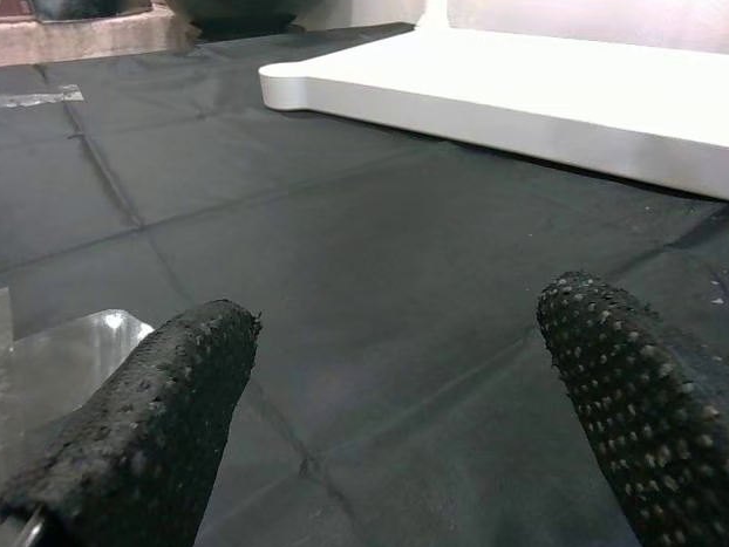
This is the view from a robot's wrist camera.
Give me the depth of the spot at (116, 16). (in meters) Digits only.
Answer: 1.054
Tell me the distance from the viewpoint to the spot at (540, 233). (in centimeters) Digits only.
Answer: 26.2
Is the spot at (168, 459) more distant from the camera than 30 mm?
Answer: Yes.
